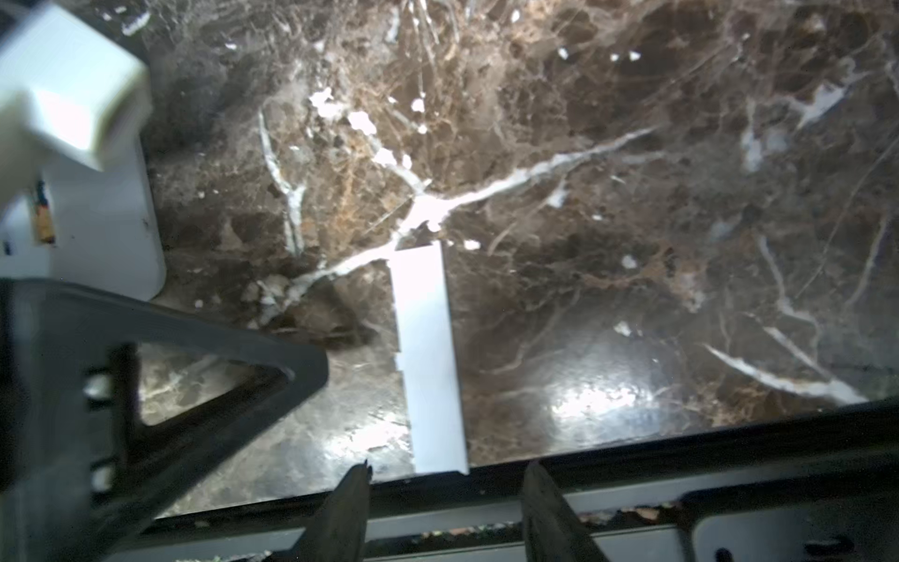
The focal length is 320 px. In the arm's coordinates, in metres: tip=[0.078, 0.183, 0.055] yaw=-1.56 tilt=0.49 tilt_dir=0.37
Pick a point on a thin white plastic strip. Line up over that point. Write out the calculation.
Thin white plastic strip: at (426, 358)
Spot straight below the gripper: (467, 407)
Error right in the picture ≈ -0.019 m
Error up in the picture ≈ 0.020 m
Picture right, in the arm's axes = (cos(yaw), sin(yaw)) = (cos(-1.56), sin(-1.56)) = (0.011, -1.000)
Picture up, in the arm's axes = (-sin(yaw), cos(yaw)) = (1.000, 0.011)
Move = error right × picture right + error up × picture up = -0.019 × (0.011, -1.000) + 0.020 × (1.000, 0.011) = (0.020, 0.019) m
New position = tip + move = (0.078, 0.183) + (0.020, 0.019) = (0.098, 0.202) m
Distance to move = √(0.020² + 0.019²) = 0.028 m
Lined up before the move (within 0.02 m)? 0.028 ≥ 0.02, so no
